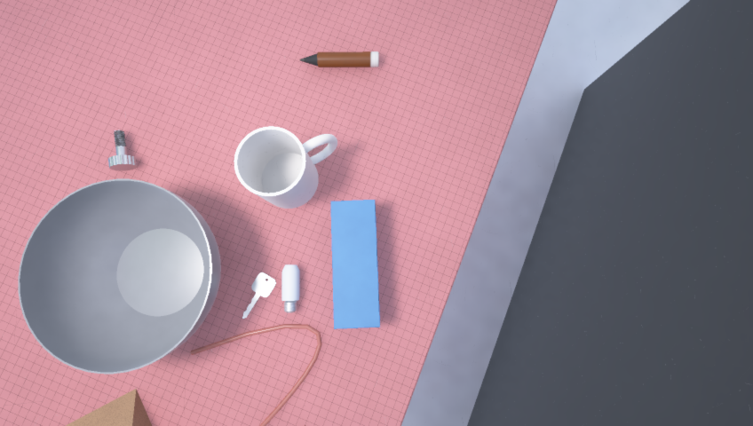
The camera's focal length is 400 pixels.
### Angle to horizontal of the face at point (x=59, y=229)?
78 degrees

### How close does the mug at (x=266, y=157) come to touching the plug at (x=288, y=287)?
7 centimeters

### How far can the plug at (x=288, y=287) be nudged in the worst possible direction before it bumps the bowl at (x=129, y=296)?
7 centimeters

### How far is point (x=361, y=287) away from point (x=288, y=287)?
9 centimeters

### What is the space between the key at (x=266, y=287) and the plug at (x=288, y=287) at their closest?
1 centimeter

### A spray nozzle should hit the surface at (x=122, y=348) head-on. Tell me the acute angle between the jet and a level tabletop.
29 degrees

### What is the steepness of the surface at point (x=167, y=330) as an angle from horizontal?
48 degrees

